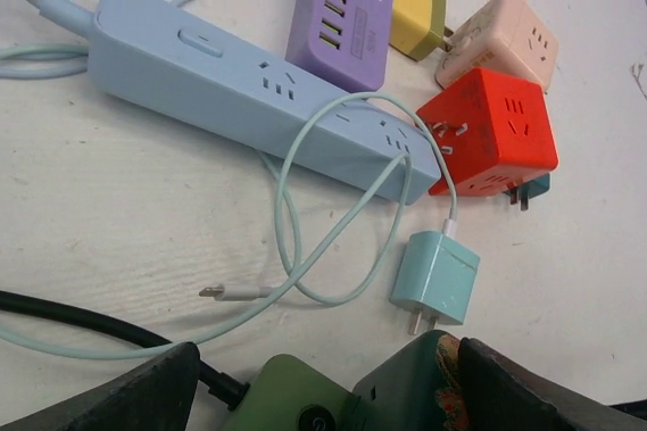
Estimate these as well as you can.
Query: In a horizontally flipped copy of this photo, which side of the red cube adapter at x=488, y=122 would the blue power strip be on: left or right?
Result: right
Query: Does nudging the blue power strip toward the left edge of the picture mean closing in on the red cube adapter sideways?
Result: no
